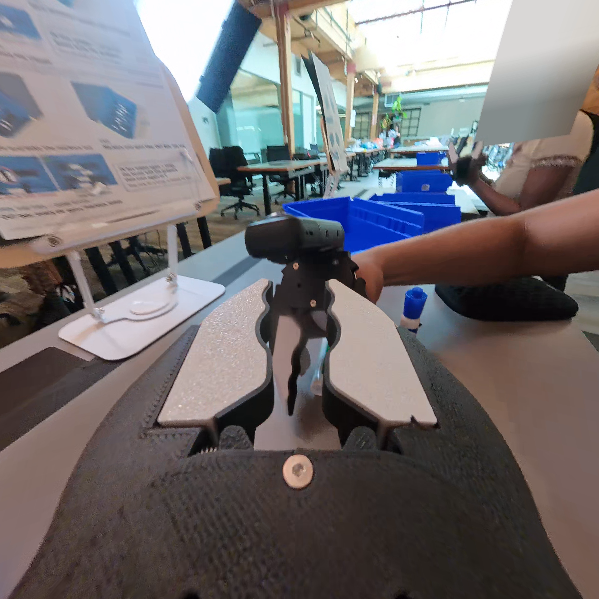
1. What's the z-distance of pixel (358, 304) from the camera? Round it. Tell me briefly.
Seen from the camera, pixel (358, 304) lies at a depth of 11 centimetres.
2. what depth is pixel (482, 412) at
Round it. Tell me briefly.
Measured from the camera, pixel (482, 412) is 7 centimetres away.
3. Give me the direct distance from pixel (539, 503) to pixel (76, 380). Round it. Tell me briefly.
The straight-line distance between pixel (539, 503) and pixel (76, 380) is 47 centimetres.
